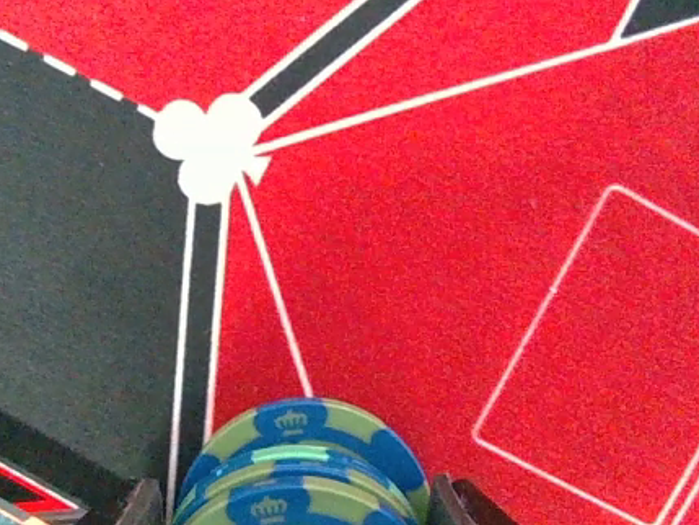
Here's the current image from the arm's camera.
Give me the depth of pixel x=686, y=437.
10.7 cm

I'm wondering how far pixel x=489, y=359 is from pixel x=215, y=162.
5.2 cm

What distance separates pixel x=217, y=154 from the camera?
9.4 cm

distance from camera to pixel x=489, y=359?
10.1 cm

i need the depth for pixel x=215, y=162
9.4 cm

